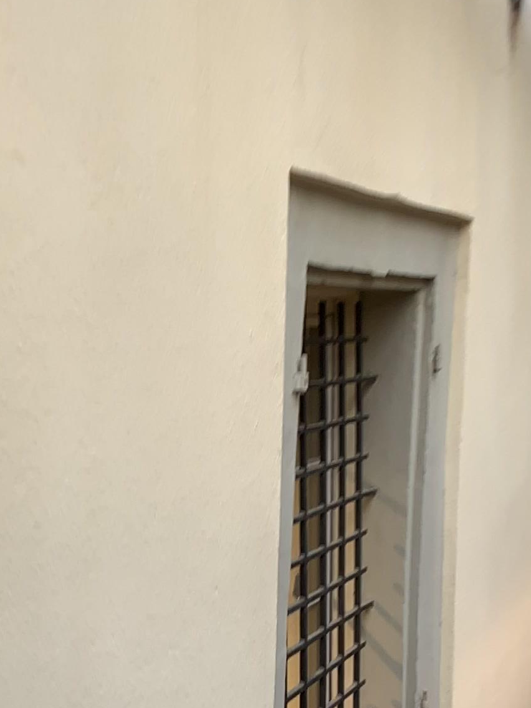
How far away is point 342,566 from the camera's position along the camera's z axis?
260 cm

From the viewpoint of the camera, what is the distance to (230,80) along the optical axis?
1611 millimetres

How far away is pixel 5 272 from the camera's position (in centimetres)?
115

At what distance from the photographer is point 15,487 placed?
1.17m

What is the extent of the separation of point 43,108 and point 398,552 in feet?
6.41

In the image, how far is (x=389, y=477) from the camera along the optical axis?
2803 millimetres

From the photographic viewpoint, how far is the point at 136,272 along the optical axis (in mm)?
1391

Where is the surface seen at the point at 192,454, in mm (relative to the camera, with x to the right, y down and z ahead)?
(-113, 157, 1551)

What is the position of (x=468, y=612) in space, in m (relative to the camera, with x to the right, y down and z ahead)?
(0.62, 0.80, 3.04)

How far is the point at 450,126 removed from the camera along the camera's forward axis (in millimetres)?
2630

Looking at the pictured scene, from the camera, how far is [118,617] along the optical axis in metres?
1.39

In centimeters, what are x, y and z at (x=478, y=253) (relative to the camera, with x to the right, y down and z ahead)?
(61, -29, 292)

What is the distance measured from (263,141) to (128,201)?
429 mm

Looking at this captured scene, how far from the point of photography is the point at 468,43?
8.97ft

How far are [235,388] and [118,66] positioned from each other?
56cm
